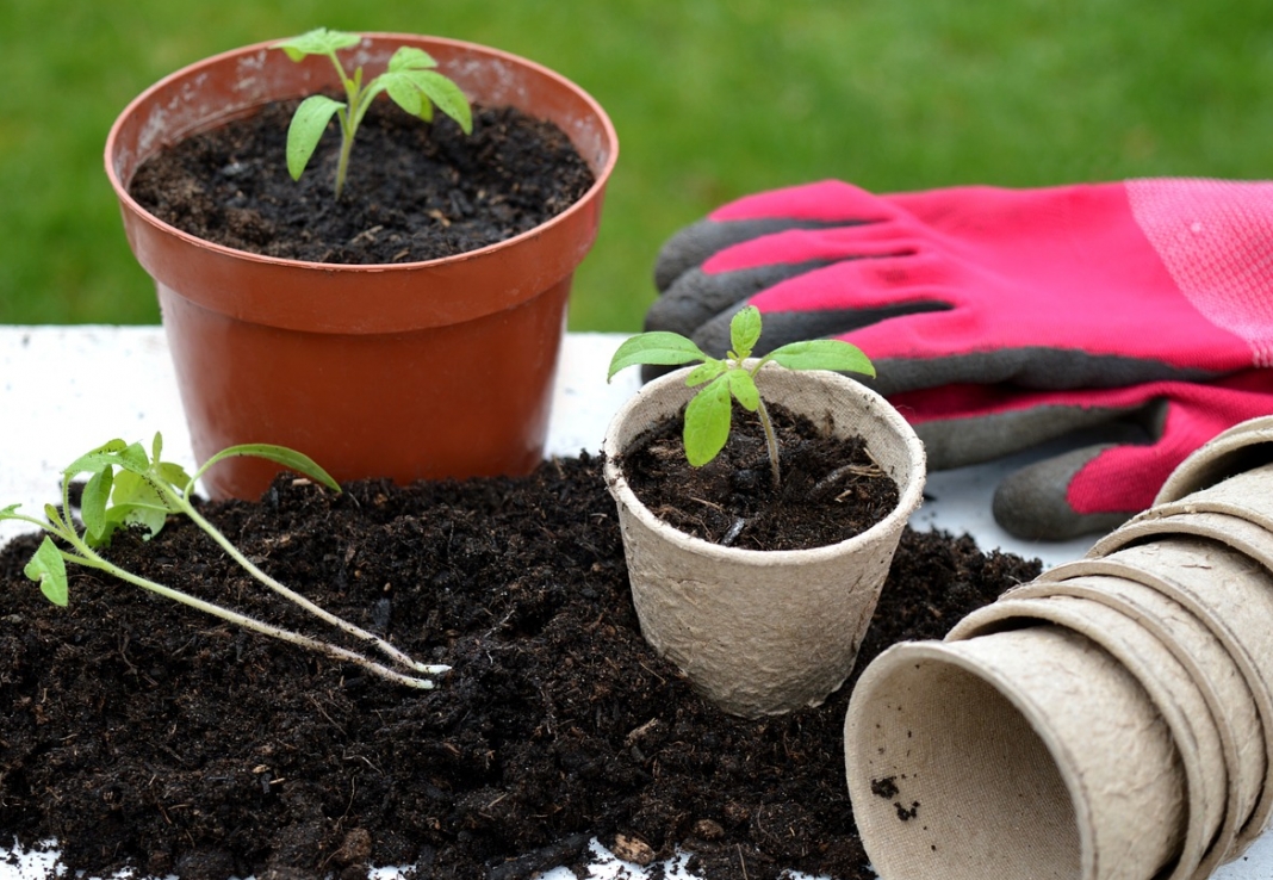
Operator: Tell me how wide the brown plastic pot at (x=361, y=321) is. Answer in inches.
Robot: 4.8
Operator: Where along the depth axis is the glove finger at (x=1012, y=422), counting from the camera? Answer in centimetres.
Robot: 50.4
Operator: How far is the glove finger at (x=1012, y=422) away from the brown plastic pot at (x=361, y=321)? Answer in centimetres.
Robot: 17.5
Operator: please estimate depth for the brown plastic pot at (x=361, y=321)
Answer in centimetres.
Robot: 45.7
